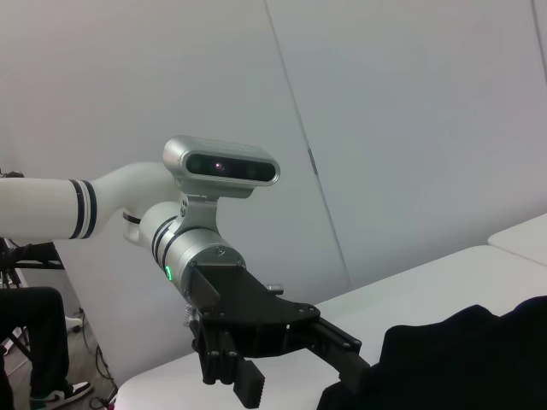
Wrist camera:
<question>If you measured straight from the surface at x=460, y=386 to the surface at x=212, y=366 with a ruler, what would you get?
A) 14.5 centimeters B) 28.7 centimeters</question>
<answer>B) 28.7 centimeters</answer>
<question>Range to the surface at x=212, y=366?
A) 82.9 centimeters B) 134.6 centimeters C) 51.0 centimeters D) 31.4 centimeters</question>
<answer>D) 31.4 centimeters</answer>
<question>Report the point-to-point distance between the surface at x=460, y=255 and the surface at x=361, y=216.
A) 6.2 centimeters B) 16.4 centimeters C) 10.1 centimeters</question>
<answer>B) 16.4 centimeters</answer>
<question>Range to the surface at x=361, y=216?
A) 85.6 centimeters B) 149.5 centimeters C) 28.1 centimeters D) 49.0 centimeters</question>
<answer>A) 85.6 centimeters</answer>
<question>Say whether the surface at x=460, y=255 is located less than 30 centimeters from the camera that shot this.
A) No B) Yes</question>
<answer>A) No</answer>
